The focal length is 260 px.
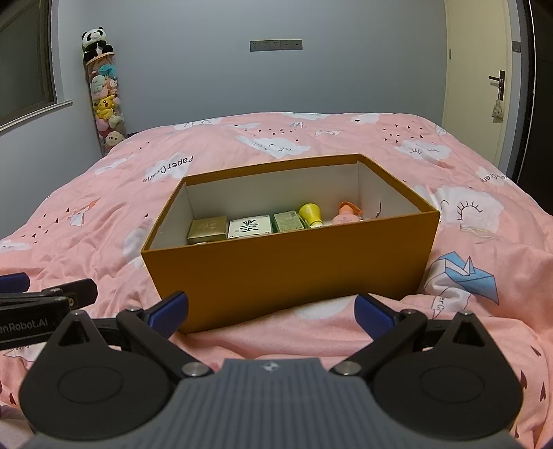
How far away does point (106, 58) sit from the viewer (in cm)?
145.1

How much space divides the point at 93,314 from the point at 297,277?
30.7 centimetres

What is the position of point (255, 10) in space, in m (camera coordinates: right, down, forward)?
(-0.145, -1.818, 1.527)

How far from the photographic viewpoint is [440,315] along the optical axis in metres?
0.20

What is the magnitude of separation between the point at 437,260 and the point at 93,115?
2555 mm

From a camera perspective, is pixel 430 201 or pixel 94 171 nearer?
pixel 430 201

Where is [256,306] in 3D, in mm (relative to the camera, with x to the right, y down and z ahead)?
(-17, 74, 254)

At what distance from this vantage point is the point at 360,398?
1.74 inches

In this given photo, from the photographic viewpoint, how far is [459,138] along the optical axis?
1.92m

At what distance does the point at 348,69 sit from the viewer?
6.081 ft

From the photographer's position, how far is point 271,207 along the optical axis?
0.44 meters

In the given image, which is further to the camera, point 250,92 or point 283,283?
point 250,92

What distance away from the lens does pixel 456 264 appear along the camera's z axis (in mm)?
222

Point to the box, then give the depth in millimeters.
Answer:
(290, 273), 239 millimeters

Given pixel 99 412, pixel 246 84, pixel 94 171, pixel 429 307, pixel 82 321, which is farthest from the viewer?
pixel 246 84

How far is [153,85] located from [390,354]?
243.2cm

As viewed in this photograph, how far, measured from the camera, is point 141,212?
0.48m

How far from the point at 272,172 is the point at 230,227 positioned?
0.369 ft
